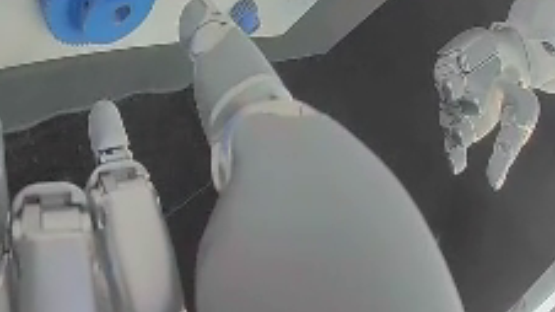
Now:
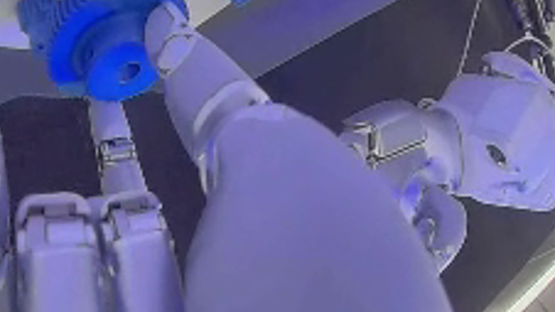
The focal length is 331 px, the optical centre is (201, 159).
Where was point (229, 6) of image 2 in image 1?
out of view
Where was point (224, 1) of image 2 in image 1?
out of view
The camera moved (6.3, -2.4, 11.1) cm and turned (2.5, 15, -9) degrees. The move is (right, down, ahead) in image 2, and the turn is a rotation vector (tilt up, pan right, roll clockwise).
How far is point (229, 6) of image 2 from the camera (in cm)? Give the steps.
In image 1: out of view, so can't triangulate
Depth by eye ≈ 27.8 cm
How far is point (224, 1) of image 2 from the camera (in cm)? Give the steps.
In image 1: out of view, so can't triangulate
Depth by eye ≈ 26.3 cm
